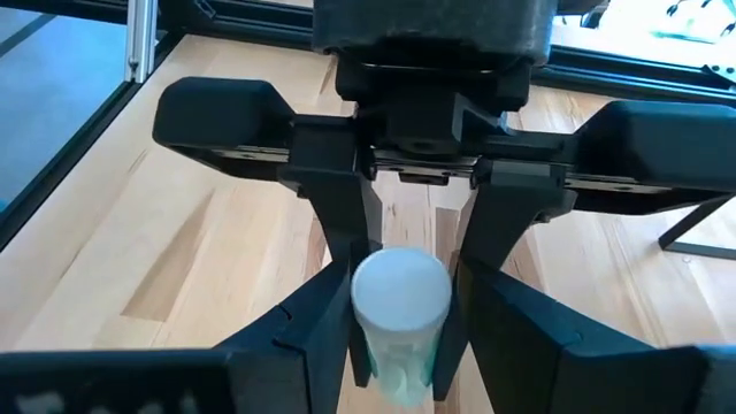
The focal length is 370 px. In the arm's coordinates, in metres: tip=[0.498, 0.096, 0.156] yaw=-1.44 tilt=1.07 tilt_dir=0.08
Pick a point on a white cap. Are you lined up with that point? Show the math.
White cap: pixel (399, 288)
Where the gripper would land if it went straight down: (369, 404)
Error right in the image ≈ -0.006 m (as if seen from straight overhead; perspective puts the point's pixel right of the landing spot)
Error up in the image ≈ -0.011 m (as if seen from straight overhead; perspective puts the point's pixel above the landing spot)
Image right, in the arm's axes = (cos(yaw), sin(yaw)) = (cos(-1.44), sin(-1.44)) = (0.130, -0.991)
Image up, in the arm's axes = (-sin(yaw), cos(yaw)) = (0.991, 0.130)
Move = error right × image right + error up × image up = -0.006 × (0.130, -0.991) + (-0.011) × (0.991, 0.130) = (-0.012, 0.005) m
New position = tip + move = (0.498, 0.096) + (-0.012, 0.005) = (0.486, 0.101) m
Distance to move = √((-0.012)² + 0.005²) = 0.013 m
Lined up (within 0.02 m)? 0.013 < 0.02, so yes
